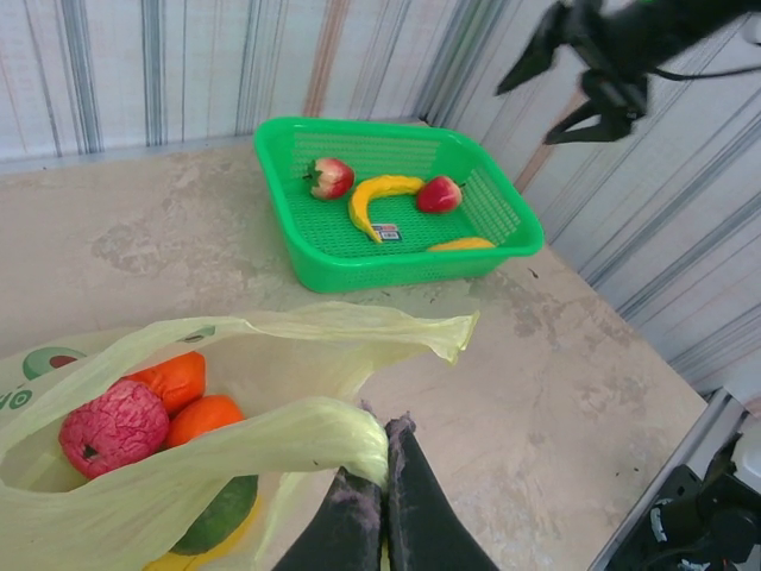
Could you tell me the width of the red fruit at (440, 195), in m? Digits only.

0.068

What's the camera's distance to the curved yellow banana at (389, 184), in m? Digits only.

0.707

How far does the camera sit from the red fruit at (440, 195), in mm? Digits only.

712

